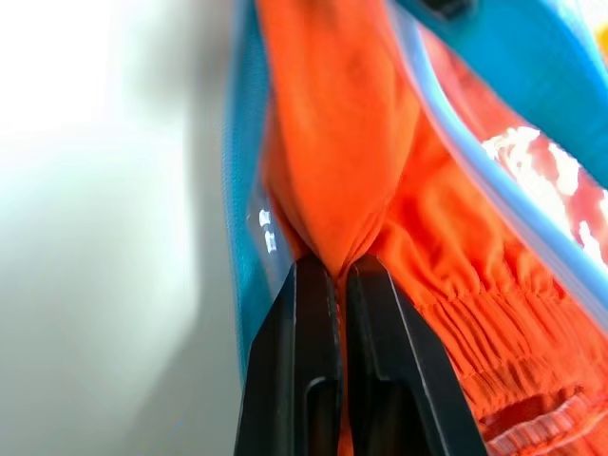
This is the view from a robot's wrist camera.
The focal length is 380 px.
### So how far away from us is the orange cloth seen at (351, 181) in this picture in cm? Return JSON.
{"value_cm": 9.1}

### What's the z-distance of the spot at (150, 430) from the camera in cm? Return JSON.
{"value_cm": 8.7}

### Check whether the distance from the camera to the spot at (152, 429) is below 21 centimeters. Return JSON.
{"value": true}

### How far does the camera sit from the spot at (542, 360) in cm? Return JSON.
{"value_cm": 9.8}

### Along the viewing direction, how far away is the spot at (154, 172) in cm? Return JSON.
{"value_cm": 11.1}

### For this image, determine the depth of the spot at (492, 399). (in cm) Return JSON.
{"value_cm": 9.1}

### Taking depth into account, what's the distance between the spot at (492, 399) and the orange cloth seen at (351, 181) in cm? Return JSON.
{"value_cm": 6.3}

